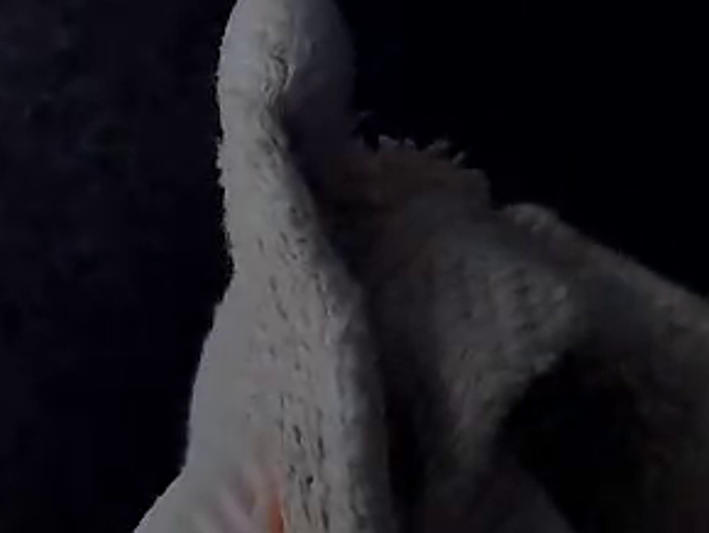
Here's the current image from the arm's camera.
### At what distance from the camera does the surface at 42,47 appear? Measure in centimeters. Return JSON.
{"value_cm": 32.4}

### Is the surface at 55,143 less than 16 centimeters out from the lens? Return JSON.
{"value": false}

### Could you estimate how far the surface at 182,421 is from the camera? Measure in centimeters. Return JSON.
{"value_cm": 25.3}

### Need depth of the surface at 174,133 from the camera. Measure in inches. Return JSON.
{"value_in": 11.2}

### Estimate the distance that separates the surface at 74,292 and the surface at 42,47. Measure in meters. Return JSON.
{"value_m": 0.073}

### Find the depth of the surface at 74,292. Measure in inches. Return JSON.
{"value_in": 11.2}

